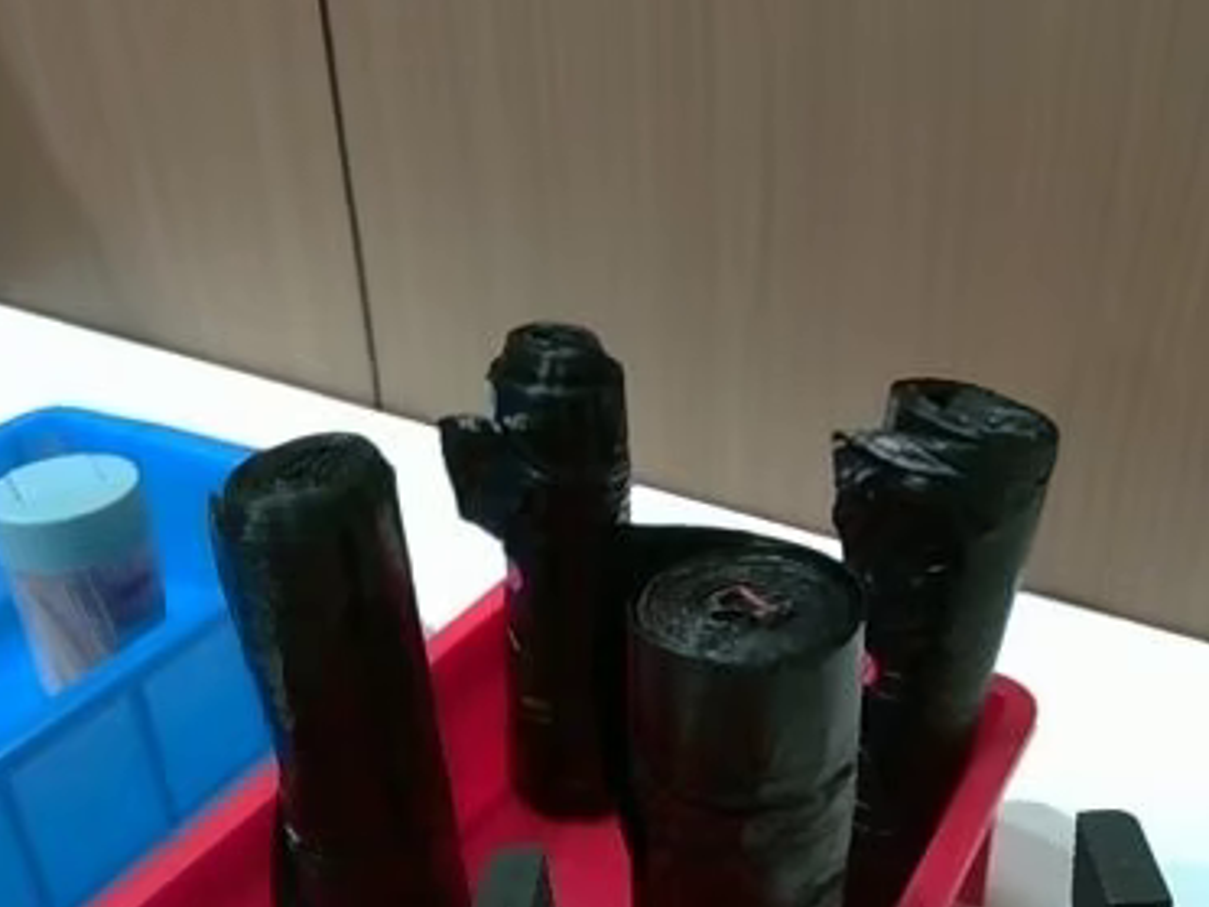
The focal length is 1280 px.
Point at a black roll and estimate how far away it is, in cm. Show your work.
Pixel: (310, 544)
Edge pixels: (275, 736), (435, 709)
Span in pixels = √((435 − 275)² + (736 − 709)²) = 162 px
Real span ≈ 3.7 cm
Distance from the camera = focal length × real span ÷ span in pixels = 1280 × 3.7 ÷ 162 = 29.2 cm
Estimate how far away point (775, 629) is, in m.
0.242
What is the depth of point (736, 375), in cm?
58.1
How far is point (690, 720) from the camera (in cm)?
23.8
